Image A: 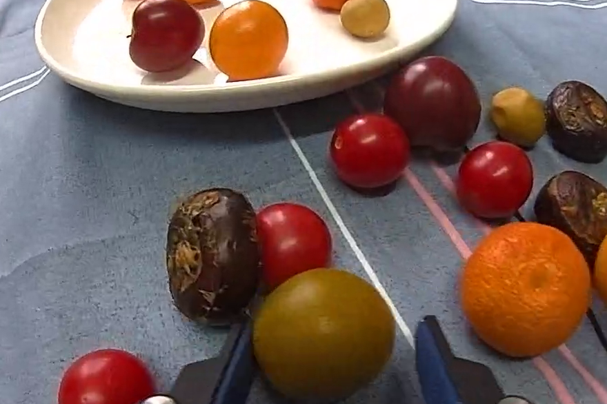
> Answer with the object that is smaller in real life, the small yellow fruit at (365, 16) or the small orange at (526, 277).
the small yellow fruit
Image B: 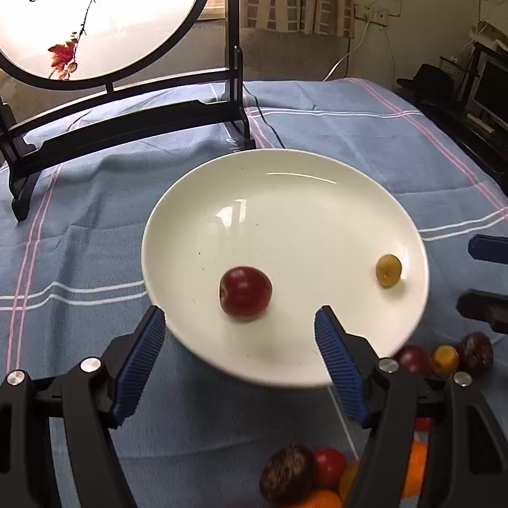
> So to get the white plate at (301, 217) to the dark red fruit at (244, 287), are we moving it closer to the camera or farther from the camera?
closer
